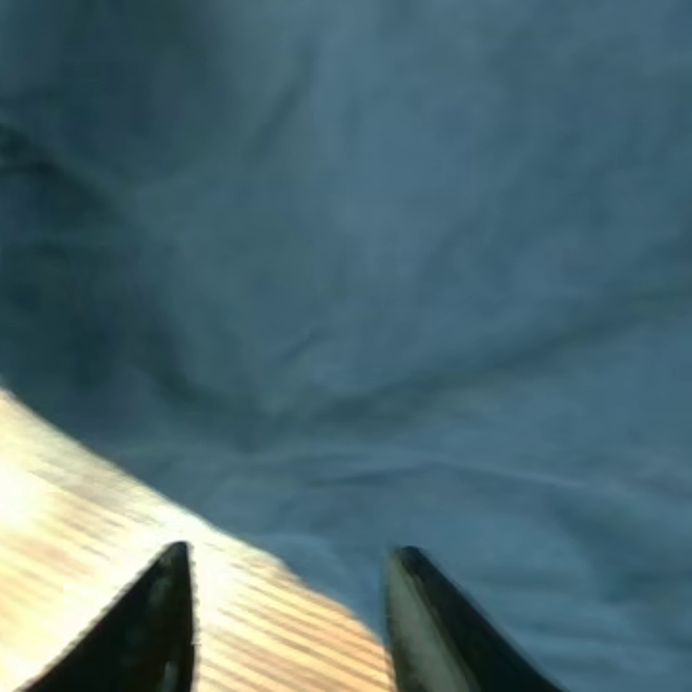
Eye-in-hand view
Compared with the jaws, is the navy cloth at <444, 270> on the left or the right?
right
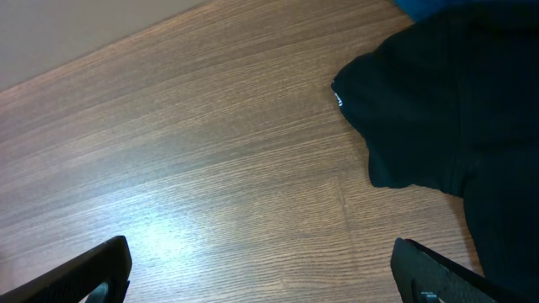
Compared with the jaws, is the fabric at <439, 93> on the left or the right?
right
